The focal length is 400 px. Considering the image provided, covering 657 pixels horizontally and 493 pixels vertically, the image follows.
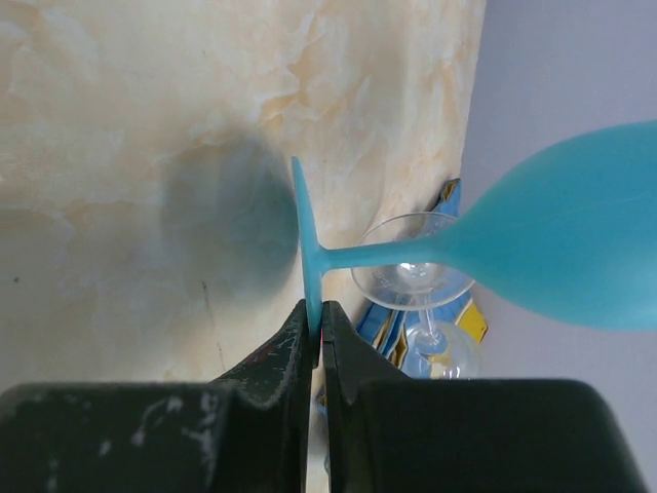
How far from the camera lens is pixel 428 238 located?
6.01 inches

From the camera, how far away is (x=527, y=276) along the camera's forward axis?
0.141 m

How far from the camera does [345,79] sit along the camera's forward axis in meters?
0.182

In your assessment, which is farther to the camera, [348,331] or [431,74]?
[431,74]

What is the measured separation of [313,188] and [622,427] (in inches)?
16.29

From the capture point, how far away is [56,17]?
8.8 cm

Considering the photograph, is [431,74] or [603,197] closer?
[603,197]

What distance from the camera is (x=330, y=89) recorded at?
0.175 meters

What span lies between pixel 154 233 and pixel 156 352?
1.62 inches

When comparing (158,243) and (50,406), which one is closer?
(50,406)

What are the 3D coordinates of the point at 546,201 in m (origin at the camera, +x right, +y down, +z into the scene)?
(0.074, -0.016, 0.135)

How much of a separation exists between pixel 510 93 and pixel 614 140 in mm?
262

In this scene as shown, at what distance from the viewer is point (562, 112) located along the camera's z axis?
0.345 metres

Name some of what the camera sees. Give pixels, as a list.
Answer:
- clear glass [416,272]
- held glass [554,252]

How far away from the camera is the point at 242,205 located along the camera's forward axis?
149mm

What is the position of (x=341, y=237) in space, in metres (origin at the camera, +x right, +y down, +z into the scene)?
(0.007, -0.006, 0.213)

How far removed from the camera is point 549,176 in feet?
0.450

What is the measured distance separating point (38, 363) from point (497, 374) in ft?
1.485
